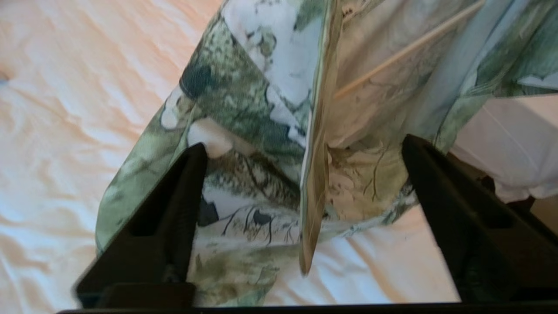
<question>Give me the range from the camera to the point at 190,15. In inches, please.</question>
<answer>About 24.8 in from the camera.</answer>
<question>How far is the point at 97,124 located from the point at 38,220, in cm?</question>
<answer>approx 16.2 cm</answer>
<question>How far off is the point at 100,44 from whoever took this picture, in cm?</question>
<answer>Estimated at 53.3 cm.</answer>
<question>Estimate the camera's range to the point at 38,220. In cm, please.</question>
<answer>Depth: 34.7 cm.</answer>
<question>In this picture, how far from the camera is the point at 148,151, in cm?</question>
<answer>Roughly 11.5 cm from the viewpoint.</answer>
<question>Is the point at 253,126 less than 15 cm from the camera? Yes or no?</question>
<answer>Yes.</answer>
